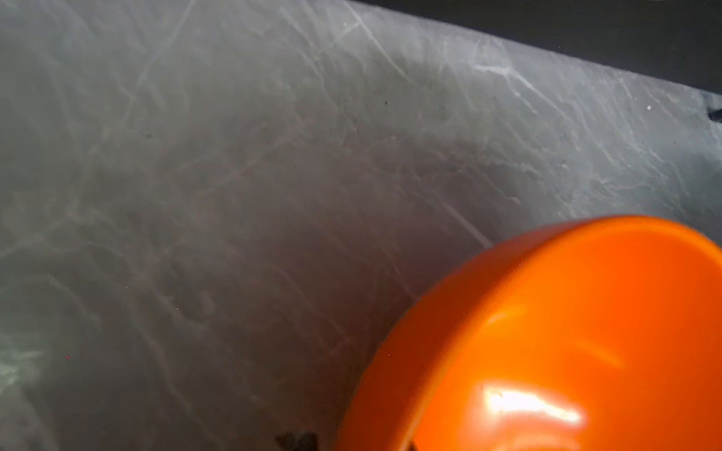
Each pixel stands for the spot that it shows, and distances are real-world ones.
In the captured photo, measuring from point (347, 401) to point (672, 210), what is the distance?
0.492 feet

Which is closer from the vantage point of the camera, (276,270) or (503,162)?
(276,270)

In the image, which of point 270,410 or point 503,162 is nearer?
point 270,410

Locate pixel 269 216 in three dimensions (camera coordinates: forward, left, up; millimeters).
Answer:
(114, 22, 2)

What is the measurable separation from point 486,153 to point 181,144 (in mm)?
88

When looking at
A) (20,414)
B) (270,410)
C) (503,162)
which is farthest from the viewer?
(503,162)

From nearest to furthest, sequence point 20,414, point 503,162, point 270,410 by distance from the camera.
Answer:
1. point 20,414
2. point 270,410
3. point 503,162

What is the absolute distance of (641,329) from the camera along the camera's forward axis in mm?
120

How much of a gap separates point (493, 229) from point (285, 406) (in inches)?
3.03

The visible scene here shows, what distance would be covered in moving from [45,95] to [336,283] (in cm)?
7.5

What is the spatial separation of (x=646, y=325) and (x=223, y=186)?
0.355 feet

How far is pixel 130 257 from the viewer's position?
101 mm

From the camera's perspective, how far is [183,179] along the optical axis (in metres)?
0.105

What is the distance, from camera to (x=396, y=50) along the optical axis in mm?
128

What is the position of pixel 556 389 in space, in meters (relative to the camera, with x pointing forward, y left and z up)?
(0.131, -0.053, -0.041)

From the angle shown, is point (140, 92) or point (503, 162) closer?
point (140, 92)

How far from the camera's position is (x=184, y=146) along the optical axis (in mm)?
104

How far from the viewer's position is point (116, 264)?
0.100 meters

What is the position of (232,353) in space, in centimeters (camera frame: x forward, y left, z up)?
(11.1, 3.0, -2.8)

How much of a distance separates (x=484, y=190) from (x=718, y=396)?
74mm

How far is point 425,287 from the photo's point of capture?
13.5 centimetres

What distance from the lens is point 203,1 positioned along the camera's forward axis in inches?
4.12

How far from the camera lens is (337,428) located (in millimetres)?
124
